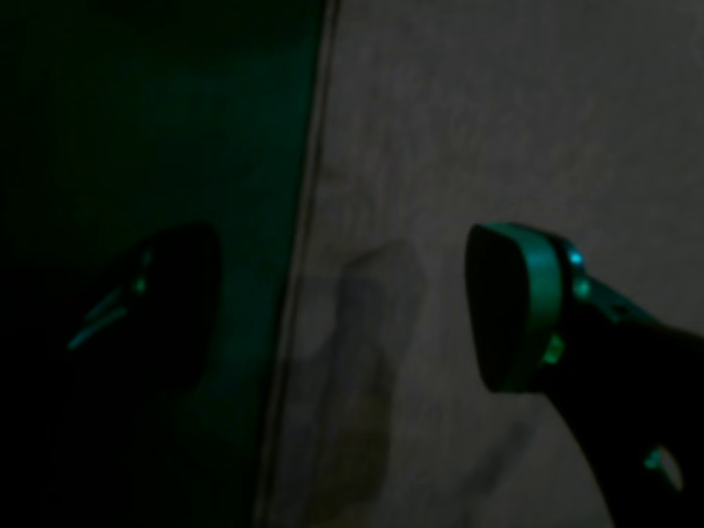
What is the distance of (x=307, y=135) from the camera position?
127 millimetres

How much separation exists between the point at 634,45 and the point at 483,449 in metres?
0.182

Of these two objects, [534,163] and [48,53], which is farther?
[534,163]

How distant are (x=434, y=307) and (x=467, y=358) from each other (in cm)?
2.6

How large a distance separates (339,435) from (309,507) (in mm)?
27

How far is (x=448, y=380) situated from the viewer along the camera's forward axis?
0.152 meters

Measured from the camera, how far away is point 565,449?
17.6cm

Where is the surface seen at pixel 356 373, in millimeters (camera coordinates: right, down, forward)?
(2, 38, 139)

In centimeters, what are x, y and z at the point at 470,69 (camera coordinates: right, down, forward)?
(4.3, -7.0, 14.4)

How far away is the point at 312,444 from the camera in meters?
0.137

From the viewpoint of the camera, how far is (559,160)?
0.528 ft

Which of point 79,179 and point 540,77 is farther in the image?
point 540,77

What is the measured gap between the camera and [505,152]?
0.152 meters

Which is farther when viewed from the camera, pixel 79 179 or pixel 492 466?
pixel 492 466

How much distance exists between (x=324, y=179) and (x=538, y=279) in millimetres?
78

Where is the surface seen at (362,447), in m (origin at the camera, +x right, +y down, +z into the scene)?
(0.004, 0.066, 0.143)

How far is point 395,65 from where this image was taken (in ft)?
0.444

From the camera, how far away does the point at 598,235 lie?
0.560 feet

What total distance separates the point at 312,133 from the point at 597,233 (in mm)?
129

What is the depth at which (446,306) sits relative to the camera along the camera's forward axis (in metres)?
0.149

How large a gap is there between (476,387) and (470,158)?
88 mm
